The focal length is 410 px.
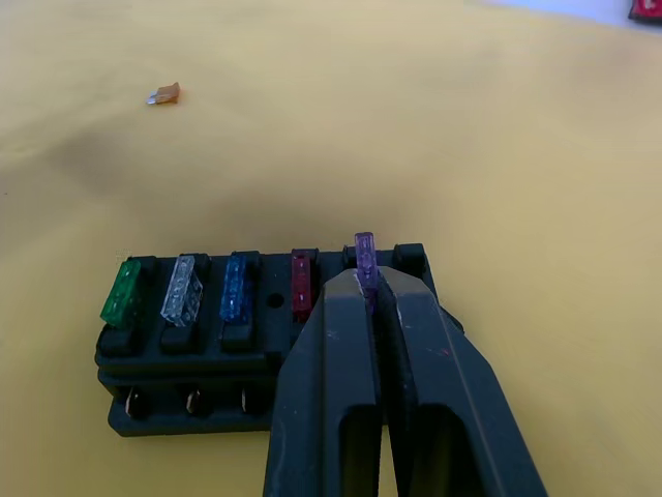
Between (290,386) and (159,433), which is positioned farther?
(159,433)

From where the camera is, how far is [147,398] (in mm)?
121

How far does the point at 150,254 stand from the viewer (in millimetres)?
169

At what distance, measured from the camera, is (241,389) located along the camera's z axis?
0.120 m

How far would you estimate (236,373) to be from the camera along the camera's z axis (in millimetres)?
116

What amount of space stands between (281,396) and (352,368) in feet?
0.037

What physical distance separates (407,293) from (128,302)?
82 millimetres

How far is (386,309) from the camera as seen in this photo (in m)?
0.079

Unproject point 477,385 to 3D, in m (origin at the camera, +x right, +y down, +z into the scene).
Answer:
(0.022, 0.021, 0.062)

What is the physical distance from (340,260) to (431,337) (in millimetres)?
65

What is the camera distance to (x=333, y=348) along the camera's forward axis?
6.4 centimetres

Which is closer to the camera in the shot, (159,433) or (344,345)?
(344,345)

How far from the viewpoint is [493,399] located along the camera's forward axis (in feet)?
0.200

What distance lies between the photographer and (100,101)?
249mm

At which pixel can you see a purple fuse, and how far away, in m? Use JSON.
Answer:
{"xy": [364, 257], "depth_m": 0.101}

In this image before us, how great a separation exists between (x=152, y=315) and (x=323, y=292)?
6.8cm

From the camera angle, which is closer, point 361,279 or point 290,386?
point 290,386

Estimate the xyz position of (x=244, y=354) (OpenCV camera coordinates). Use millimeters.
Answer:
(-25, 30, 113)
